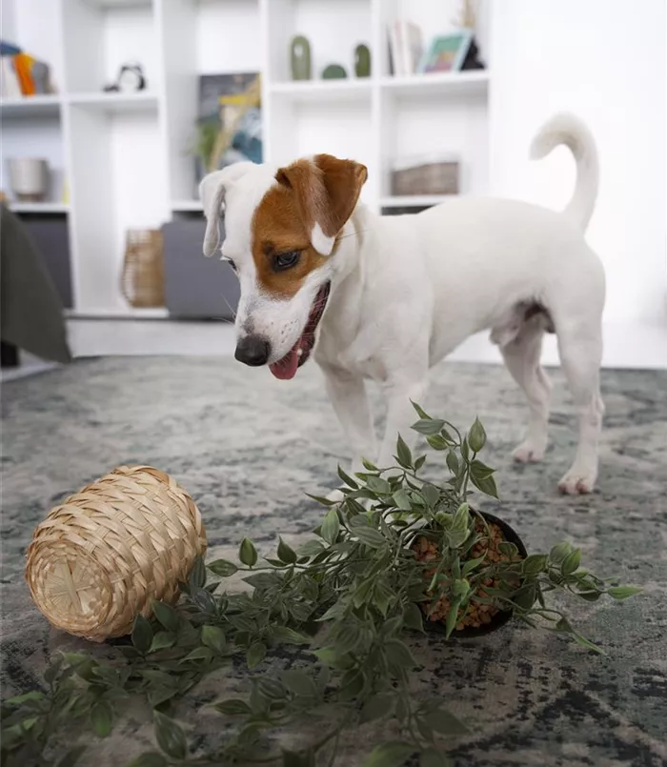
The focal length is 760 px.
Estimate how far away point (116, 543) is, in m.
0.888
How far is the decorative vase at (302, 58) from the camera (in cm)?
389.3
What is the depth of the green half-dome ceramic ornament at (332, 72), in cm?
387.5
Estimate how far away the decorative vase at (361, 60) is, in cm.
385.4
